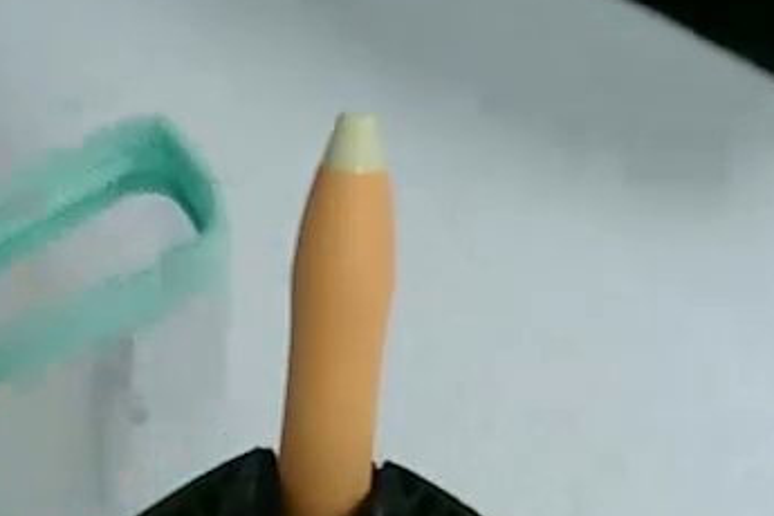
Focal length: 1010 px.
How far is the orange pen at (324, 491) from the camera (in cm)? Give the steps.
True span ≈ 1.1 cm
Edge pixels: (282, 488), (367, 494)
Apparent span = √((367 − 282)² + (494 − 488)²) = 85 px
Distance = focal length × true span / apparent span = 1010 × 1.1 / 85 = 13.1 cm
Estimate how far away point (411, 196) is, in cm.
39.6
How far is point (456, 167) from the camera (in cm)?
40.3
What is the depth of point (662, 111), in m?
0.424
